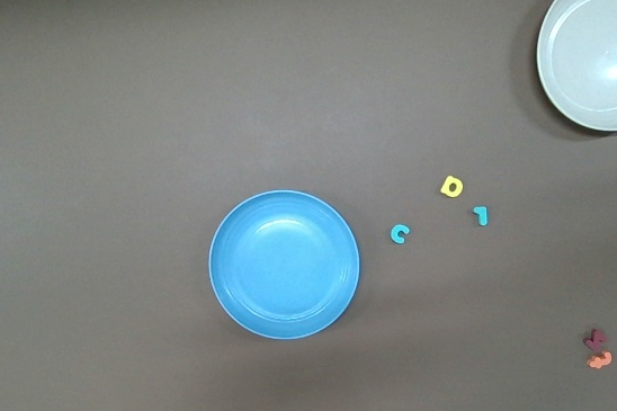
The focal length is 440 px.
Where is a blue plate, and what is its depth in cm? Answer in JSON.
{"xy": [284, 264], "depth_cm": 59.1}
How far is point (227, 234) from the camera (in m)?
0.58
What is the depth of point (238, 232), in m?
0.58
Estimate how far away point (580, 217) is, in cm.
58.1
